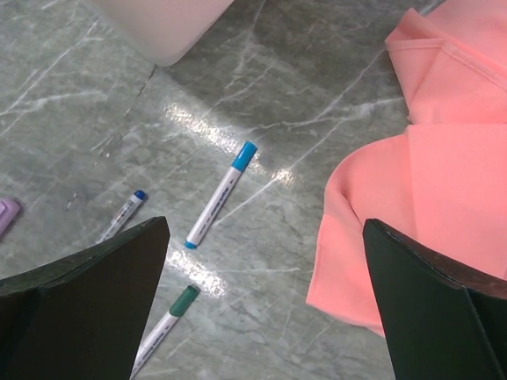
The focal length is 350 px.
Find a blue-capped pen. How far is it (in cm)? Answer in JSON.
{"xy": [248, 150], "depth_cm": 35.1}
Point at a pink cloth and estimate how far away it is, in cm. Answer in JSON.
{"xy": [460, 182], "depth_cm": 27.5}
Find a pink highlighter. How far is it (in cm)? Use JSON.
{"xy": [6, 209], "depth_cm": 38.6}
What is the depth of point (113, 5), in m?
0.17
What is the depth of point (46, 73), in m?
0.42
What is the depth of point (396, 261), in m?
0.11
